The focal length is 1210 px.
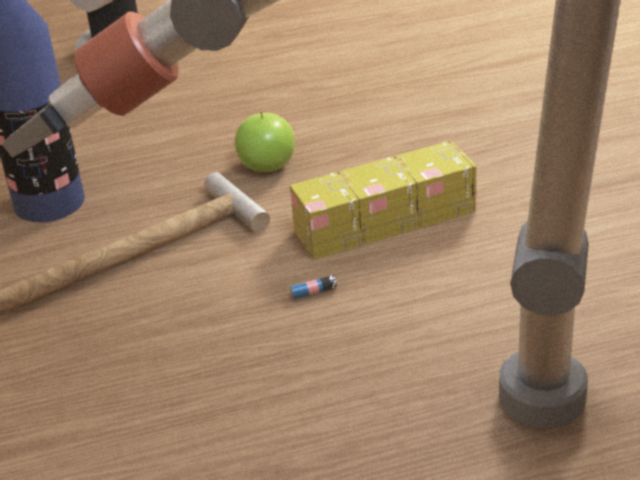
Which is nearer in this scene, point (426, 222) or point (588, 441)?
point (588, 441)

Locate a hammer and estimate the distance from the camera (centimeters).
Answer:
(140, 242), 138.6 centimeters

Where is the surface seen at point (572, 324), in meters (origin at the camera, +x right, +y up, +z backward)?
(0.229, -0.077, -1.097)

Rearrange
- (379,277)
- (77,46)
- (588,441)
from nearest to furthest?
(588,441), (379,277), (77,46)

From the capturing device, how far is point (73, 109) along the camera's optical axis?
3.548 ft

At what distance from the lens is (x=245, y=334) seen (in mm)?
1274

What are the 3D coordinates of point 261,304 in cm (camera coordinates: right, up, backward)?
(-6.4, -7.0, -131.3)

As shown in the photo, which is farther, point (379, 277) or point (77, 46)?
point (77, 46)

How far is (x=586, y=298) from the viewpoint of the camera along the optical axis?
1.286 m

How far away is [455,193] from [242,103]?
404 millimetres

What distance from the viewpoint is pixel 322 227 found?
1351 mm

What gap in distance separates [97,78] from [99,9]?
699 mm

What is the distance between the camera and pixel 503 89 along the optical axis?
1659mm

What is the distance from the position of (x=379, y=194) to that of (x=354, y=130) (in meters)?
0.258

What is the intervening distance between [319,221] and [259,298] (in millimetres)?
109

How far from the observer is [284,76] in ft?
5.674

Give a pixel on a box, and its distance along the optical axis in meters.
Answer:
(383, 199), 1.363 meters

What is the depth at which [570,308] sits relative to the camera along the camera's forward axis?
3.445 feet

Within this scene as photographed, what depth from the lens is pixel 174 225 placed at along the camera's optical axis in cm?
140.5
